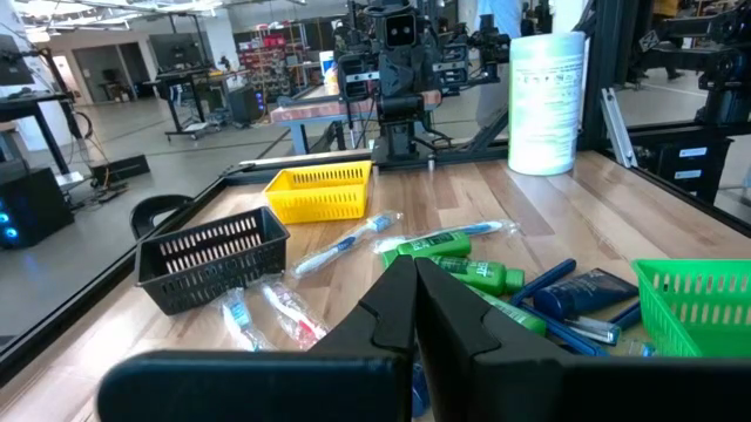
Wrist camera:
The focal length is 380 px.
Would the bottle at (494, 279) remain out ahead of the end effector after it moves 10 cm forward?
Yep.
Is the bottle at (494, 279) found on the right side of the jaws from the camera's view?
Yep.
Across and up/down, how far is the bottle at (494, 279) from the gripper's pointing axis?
9.8 cm right and 12.2 cm down.
